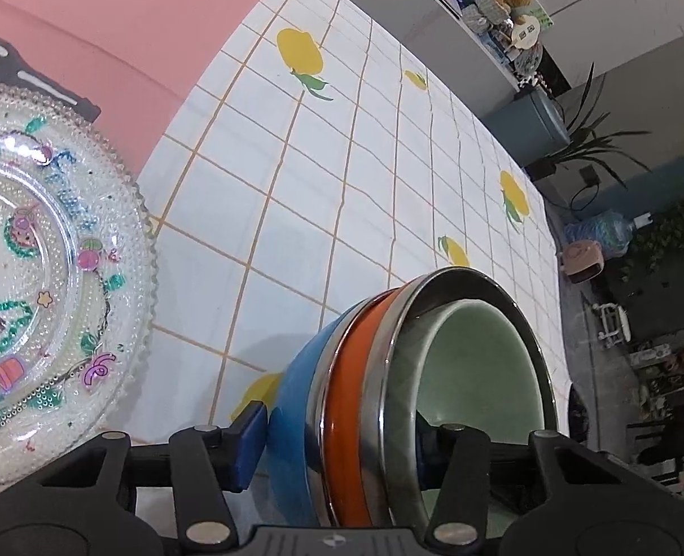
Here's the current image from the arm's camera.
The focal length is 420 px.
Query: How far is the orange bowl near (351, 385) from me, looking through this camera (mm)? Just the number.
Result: 114
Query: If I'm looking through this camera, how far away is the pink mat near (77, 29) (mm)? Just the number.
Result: 170
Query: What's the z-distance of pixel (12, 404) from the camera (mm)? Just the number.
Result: 99
